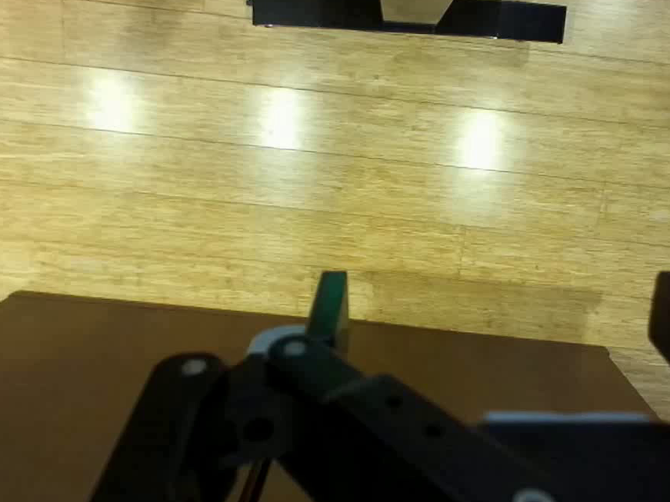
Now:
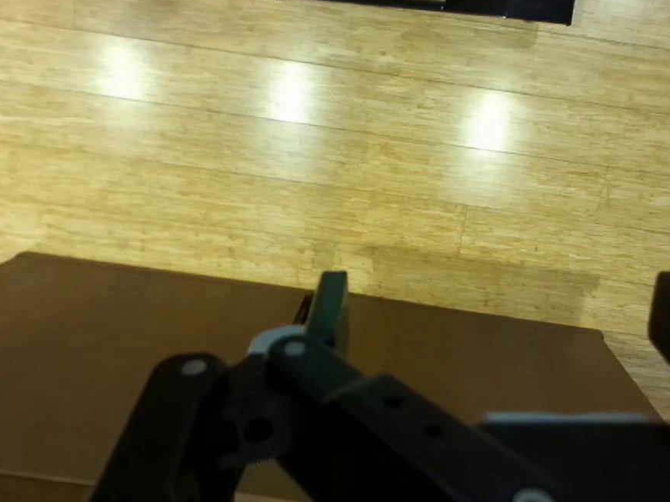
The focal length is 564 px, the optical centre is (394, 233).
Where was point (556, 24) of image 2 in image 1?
[547, 42]
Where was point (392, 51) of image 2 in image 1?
[384, 74]
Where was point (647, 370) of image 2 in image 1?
[653, 385]
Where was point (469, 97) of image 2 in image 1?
[463, 117]
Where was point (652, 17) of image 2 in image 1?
[642, 32]
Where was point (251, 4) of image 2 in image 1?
[241, 32]
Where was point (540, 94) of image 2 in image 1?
[533, 111]
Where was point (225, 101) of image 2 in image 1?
[218, 131]
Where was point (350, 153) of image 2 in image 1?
[346, 178]
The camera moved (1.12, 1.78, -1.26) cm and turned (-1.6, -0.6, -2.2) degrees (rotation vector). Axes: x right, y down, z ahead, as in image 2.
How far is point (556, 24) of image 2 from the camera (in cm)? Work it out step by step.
Match in image 1: (547, 42)
Lens distortion: small
Without the rotation = (547, 42) rotated by (1.6, 0.6, 2.2) degrees = (563, 30)
Disparity in x = 563 - 556 = 7 px, too small to triangulate
Estimated depth ≈ 121.4 cm
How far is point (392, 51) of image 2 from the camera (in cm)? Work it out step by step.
Match in image 1: (384, 74)
Lens distortion: small
Without the rotation = (384, 74) rotated by (1.6, 0.6, 2.2) degrees = (396, 57)
Disparity in y = 57 - 51 = 6 px, too small to triangulate
Estimated depth ≈ 124.0 cm
